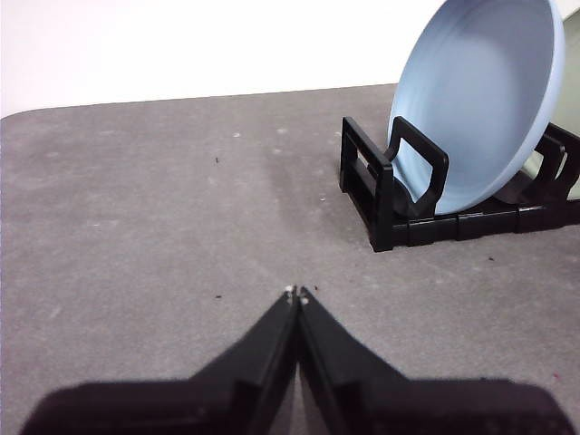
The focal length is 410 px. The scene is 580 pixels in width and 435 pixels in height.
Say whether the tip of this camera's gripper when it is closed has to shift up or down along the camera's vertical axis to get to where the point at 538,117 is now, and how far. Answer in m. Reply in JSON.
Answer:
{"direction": "up", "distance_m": 0.092}

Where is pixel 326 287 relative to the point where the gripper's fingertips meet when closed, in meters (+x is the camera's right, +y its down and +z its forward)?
(0.023, 0.026, 0.177)

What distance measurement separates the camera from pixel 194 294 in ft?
1.01

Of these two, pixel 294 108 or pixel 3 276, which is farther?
pixel 294 108

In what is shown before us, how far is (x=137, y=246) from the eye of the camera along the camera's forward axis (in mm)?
358

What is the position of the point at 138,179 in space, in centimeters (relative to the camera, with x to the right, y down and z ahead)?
(-17.9, -4.3, 46.6)

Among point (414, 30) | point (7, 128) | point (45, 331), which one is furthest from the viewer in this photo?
point (414, 30)

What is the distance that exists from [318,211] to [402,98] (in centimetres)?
15.5

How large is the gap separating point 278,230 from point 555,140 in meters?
0.25

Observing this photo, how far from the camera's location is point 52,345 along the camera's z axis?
270 millimetres

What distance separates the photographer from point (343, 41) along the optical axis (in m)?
0.72

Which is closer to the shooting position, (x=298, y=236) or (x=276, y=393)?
(x=276, y=393)

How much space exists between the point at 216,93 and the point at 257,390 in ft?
2.37

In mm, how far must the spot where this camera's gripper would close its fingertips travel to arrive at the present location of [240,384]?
74

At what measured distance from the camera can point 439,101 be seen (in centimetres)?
40.7

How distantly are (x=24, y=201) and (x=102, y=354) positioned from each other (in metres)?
0.25

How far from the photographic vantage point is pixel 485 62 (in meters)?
0.35

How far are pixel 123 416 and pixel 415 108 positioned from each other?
42.9 centimetres

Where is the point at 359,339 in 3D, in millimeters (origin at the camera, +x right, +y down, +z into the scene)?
(41, 79, 269)

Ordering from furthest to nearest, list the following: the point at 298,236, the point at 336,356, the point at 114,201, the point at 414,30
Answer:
1. the point at 414,30
2. the point at 114,201
3. the point at 298,236
4. the point at 336,356

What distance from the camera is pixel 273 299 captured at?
300 mm

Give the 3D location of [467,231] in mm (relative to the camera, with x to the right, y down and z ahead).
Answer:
(145, 11, 351)

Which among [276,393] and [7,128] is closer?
[276,393]

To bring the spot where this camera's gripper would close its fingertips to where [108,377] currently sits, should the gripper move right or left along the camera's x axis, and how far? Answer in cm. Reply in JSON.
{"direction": "left", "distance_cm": 11.3}

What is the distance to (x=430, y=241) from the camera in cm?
35.2

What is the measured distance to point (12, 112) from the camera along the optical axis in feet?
2.27

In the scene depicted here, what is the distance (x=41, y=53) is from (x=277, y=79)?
1.253 ft
